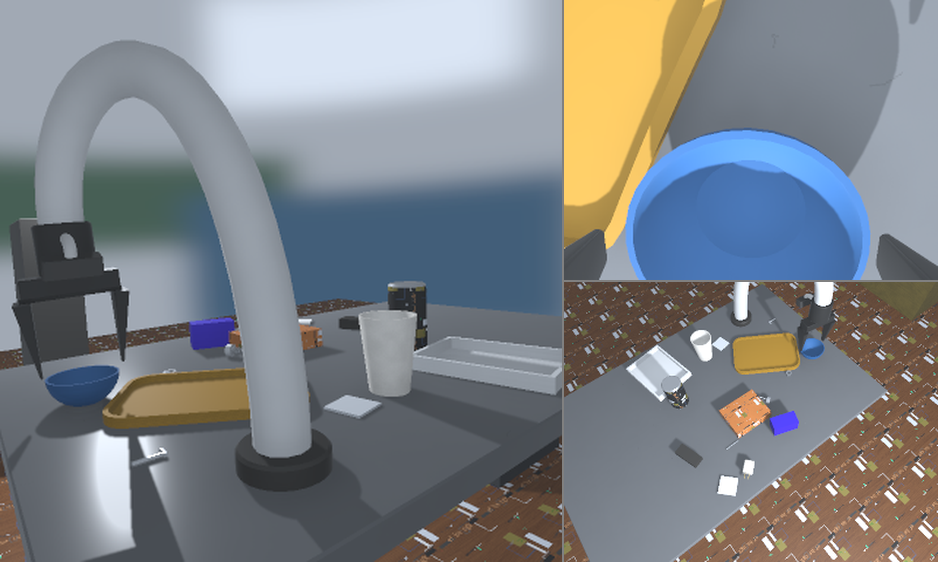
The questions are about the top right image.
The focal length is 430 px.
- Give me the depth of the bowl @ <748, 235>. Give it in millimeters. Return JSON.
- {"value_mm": 192}
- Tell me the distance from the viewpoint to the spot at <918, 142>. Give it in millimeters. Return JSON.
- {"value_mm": 180}
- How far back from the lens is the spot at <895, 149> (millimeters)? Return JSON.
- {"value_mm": 181}
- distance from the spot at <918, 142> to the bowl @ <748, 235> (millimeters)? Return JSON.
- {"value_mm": 88}
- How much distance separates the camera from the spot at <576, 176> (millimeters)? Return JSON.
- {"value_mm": 189}
